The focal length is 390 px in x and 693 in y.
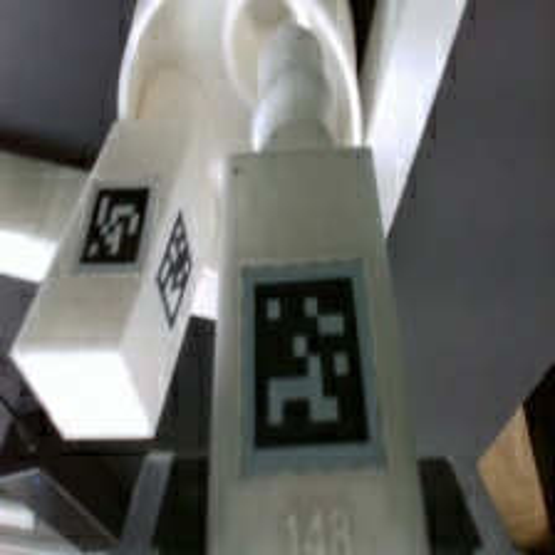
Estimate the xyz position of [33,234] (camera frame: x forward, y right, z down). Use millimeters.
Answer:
(203, -128, -11)

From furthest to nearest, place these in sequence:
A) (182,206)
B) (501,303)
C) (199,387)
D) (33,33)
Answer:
(199,387), (501,303), (33,33), (182,206)

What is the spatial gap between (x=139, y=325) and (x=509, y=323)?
9.38 inches

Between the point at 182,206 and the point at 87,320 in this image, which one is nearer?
the point at 87,320

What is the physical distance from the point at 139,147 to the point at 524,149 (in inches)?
7.24

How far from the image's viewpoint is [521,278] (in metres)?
0.242

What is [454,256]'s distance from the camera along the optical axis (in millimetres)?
235

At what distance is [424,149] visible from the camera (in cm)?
20.1

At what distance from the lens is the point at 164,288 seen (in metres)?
0.143

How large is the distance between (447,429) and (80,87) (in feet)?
0.987

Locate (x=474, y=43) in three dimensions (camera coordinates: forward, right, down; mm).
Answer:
(175, 86, -57)

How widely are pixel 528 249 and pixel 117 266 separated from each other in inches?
8.77

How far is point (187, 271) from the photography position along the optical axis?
0.524ft

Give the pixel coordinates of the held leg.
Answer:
(310, 335)

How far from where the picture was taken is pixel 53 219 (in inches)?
8.20

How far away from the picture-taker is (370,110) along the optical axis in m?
0.163

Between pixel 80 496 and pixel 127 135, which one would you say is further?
pixel 80 496

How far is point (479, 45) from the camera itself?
175 millimetres
